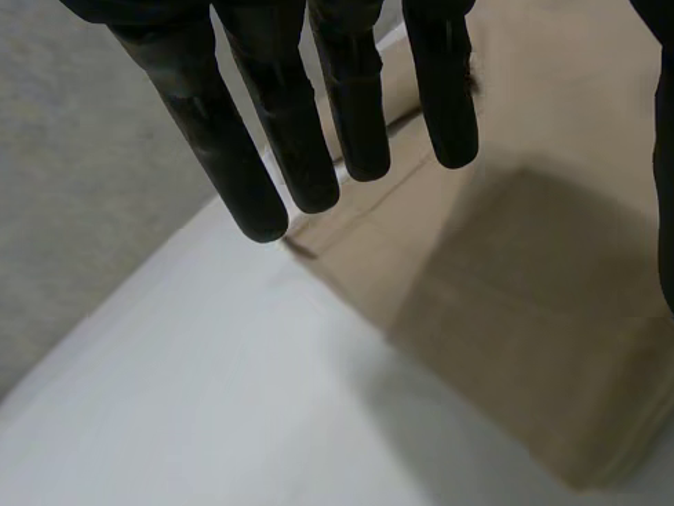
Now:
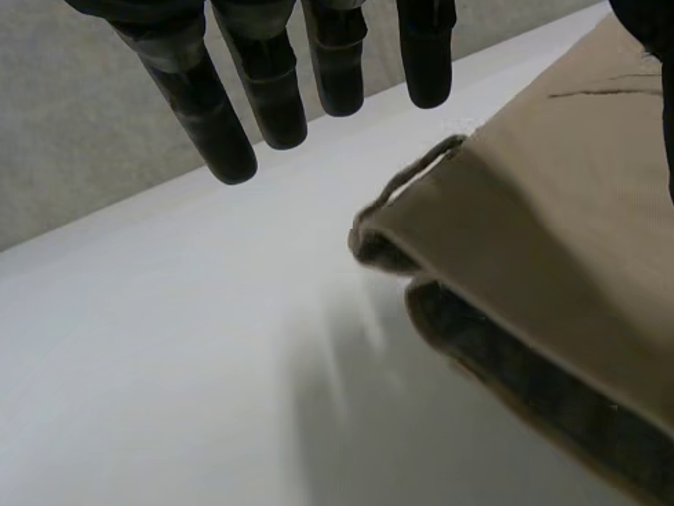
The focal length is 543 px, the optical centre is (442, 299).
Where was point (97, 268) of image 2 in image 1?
[125, 344]
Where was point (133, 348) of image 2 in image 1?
[207, 373]
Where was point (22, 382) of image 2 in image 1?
[114, 449]
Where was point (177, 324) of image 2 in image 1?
[239, 338]
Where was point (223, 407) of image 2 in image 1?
[330, 365]
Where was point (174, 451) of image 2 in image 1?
[305, 416]
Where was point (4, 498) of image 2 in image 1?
out of view
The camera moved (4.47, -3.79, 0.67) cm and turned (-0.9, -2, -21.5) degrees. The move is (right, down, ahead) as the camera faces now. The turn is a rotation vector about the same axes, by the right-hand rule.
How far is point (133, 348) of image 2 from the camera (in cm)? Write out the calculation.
Same point in image 1: (207, 373)
Lens distortion: small
Corrected for the turn = (207, 373) rotated by (0.9, 2, 21.5) degrees = (220, 277)
Shift in x = 220 - 133 = 87 px
Pixels from centre = 220 - 442 = -222 px
Depth = (focal length × move right - pixels from centre × move ahead) / shift = (543 × 4.47 - (-222) × 0.67) / 87 = (2427.21 - (-148.74)) / 87 = 2575.95 / 87 = 29.6 cm
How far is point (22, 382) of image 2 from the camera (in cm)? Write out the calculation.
Same point in image 1: (114, 449)
Lens distortion: small
Corrected for the turn = (114, 449) rotated by (0.9, 2, 21.5) degrees = (110, 313)
Shift in x = 110 - 22 = 88 px
Pixels from centre = 110 - 442 = -332 px
Depth = (focal length × move right - pixels from centre × move ahead) / shift = (543 × 4.47 - (-332) × 0.67) / 88 = (2427.21 - (-222.44)) / 88 = 2649.65 / 88 = 30.1 cm
